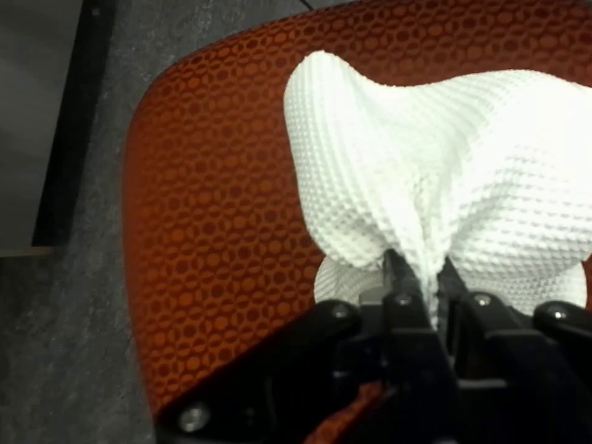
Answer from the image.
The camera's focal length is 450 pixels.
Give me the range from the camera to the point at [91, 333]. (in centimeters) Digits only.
107.8
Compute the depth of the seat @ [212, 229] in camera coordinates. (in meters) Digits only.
0.421
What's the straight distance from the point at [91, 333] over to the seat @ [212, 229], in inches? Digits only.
31.7
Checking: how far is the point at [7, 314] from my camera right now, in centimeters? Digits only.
114.5
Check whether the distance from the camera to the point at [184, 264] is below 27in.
Yes.
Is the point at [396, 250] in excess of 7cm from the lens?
Yes.
